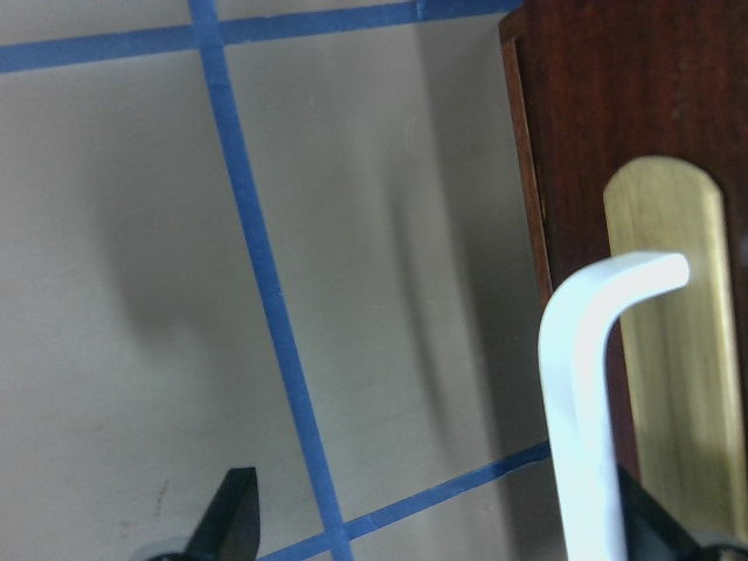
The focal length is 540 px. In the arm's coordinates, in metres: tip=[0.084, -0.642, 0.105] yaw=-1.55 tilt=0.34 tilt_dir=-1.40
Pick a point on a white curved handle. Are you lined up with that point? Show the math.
White curved handle: at (586, 306)
Spot straight below the gripper: (329, 388)
Error right in the picture: about 0.029 m
Error up in the picture: about 0.053 m
Picture right, in the arm's axes = (cos(yaw), sin(yaw)) = (cos(-1.55), sin(-1.55)) = (0.021, -1.000)
Picture up, in the arm's axes = (-sin(yaw), cos(yaw)) = (1.000, 0.021)
Move = error right * picture right + error up * picture up = 0.029 * (0.021, -1.000) + 0.053 * (1.000, 0.021) = (0.054, -0.028) m
Target = tip + move = (0.084, -0.642) + (0.054, -0.028) = (0.138, -0.670) m
Length of the move = sqrt(0.054^2 + (-0.028)^2) = 0.061 m
Lined up (within 0.02 m)? 0.061 >= 0.02, so no
